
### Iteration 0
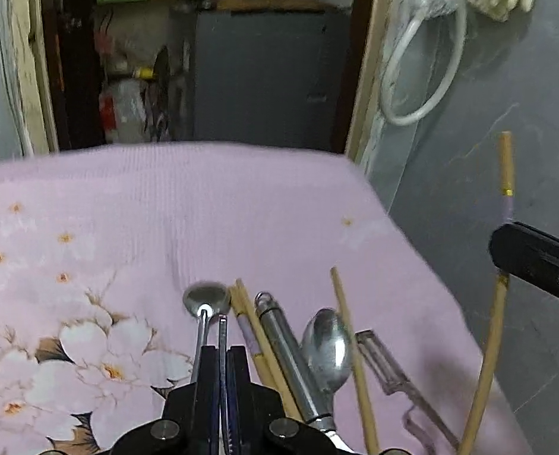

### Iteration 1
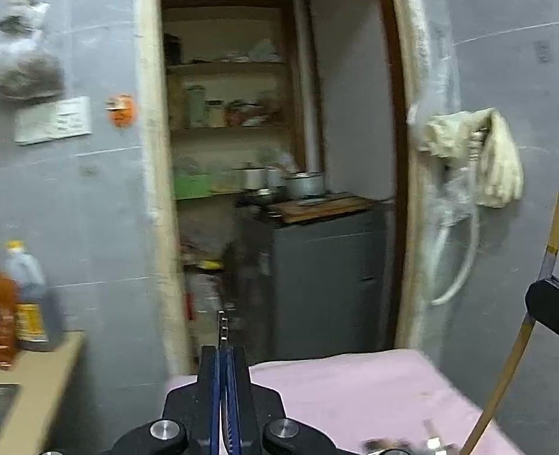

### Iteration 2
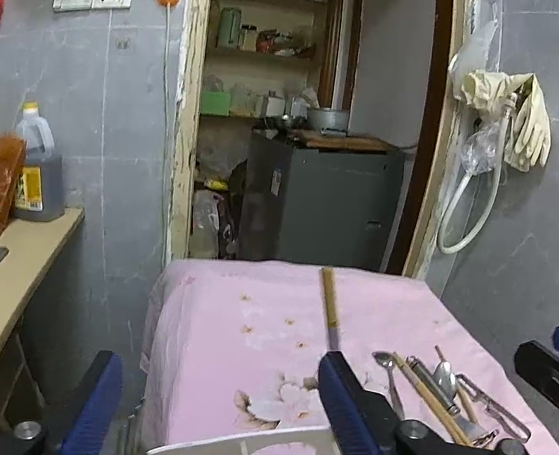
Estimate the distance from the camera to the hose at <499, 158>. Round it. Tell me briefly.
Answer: Depth: 0.79 meters.
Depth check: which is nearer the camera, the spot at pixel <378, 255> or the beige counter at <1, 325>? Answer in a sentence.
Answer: It's the beige counter at <1, 325>.
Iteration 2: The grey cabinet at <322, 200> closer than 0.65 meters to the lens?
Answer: No.
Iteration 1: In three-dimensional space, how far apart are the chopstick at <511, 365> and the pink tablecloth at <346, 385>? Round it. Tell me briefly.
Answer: Roughly 0.50 meters.
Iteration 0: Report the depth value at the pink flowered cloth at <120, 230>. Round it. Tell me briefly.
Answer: Around 0.30 meters.
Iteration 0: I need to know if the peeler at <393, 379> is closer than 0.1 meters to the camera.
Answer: No.
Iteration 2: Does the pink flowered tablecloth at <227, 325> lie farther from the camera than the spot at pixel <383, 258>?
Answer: No.
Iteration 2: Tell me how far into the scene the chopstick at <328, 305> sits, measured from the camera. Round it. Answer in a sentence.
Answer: That's 0.55 meters.
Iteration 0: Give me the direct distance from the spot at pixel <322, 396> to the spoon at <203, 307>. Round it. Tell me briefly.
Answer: Somewhere around 0.10 meters.
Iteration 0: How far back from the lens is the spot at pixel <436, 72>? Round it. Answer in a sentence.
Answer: The camera is 0.70 meters from the spot at pixel <436, 72>.
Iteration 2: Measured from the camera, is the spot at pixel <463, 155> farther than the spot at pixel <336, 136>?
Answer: No.
